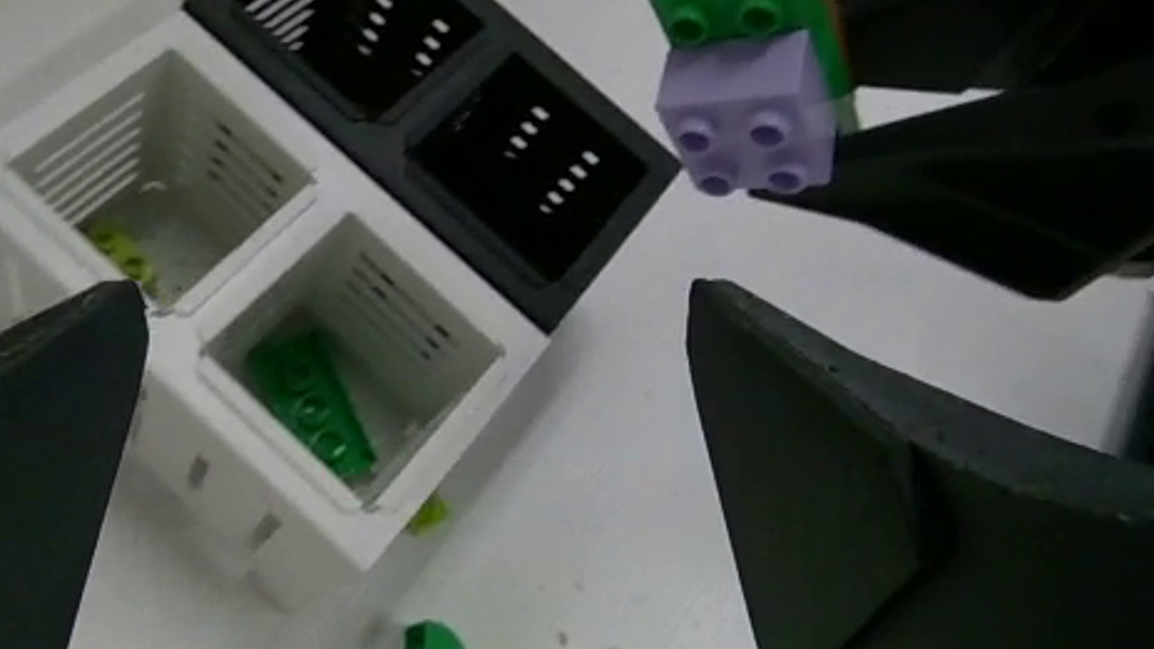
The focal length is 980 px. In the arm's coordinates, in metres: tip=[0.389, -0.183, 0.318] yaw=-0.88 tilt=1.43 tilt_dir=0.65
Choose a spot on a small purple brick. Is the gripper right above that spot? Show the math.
Small purple brick: at (742, 105)
Where the gripper would land: (221, 596)
Error right in the picture: about 0.075 m
Error up in the picture: about 0.059 m
Picture right, in the arm's axes = (cos(yaw), sin(yaw)) = (cos(-0.88), sin(-0.88)) = (0.637, -0.771)
Picture up, in the arm's axes = (-sin(yaw), cos(yaw)) = (0.771, 0.637)
Move = error right * picture right + error up * picture up = 0.075 * (0.637, -0.771) + 0.059 * (0.771, 0.637) = (0.093, -0.020) m
New position = tip + move = (0.389, -0.183) + (0.093, -0.020) = (0.482, -0.203) m
Length of the move = sqrt(0.093^2 + (-0.020)^2) = 0.095 m
Lined up (within 0.02 m)? 0.095 >= 0.02, so no
